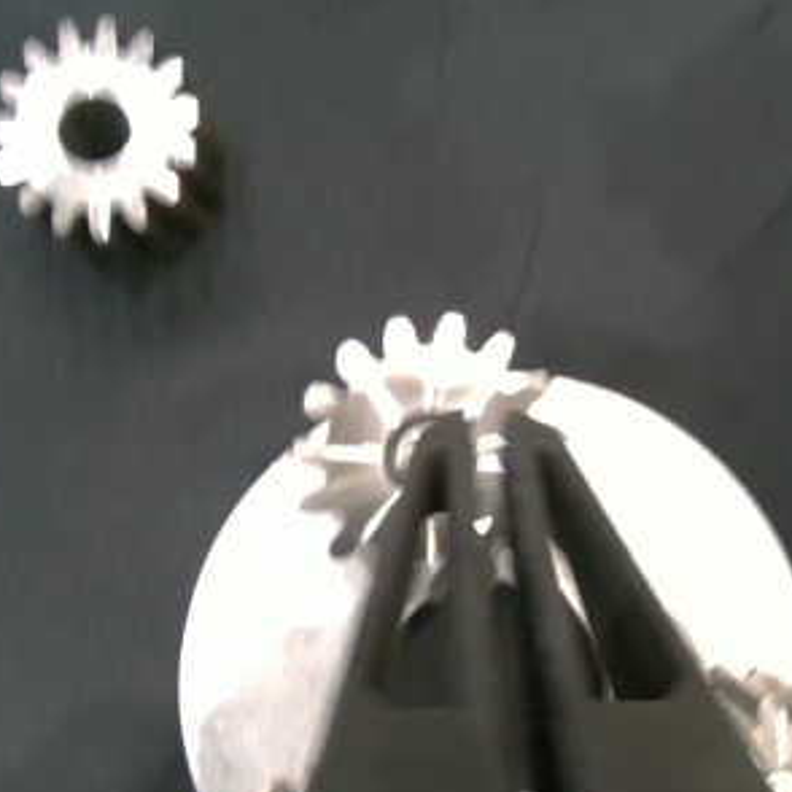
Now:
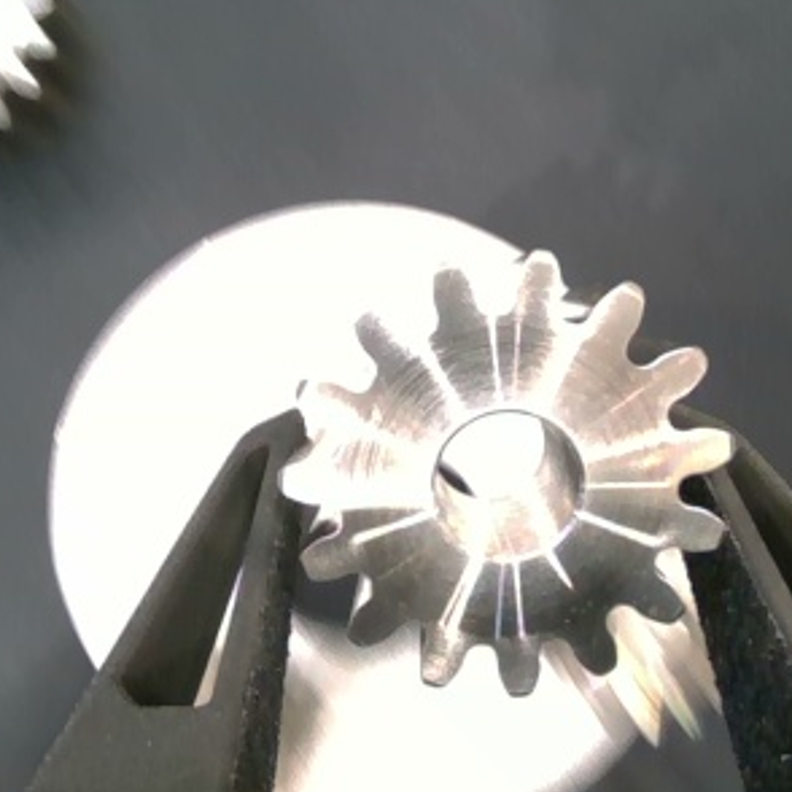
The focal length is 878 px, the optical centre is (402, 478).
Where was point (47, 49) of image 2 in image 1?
[188, 161]
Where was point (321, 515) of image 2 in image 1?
moved
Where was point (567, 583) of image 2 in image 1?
moved
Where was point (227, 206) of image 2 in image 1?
[340, 317]
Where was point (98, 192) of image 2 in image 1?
[219, 296]
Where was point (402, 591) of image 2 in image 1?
moved
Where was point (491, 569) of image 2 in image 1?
moved
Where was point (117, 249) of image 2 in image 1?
[231, 350]
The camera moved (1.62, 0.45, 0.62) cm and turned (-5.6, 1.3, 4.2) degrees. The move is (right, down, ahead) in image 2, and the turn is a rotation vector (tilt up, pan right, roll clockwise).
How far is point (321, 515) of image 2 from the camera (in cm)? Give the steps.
In image 1: it moved, so can't triangulate
Depth: about 10.1 cm
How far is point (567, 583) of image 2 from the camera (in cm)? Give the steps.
In image 1: it moved, so can't triangulate
Depth: about 9.8 cm
